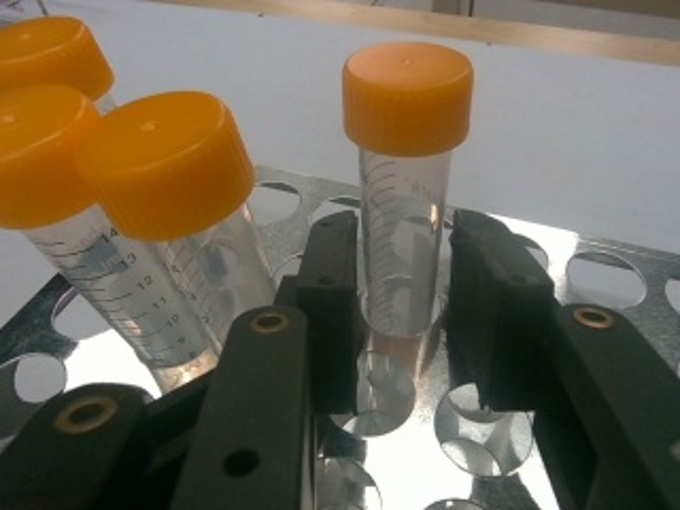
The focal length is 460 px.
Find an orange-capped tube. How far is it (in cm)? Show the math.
Pixel: (164, 160)
Edges: (151, 241), (249, 159)
Span in pixels = √((249 - 151)² + (241 - 159)²) = 128 px
True span ≈ 1.7 cm
Depth = focal length × true span / span in pixels = 460 × 1.7 / 128 = 6.1 cm
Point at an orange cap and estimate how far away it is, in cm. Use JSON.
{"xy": [1, 147], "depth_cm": 5.9}
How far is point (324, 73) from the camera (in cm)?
33.6
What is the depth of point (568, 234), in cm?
12.5
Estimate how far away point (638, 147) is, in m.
0.273
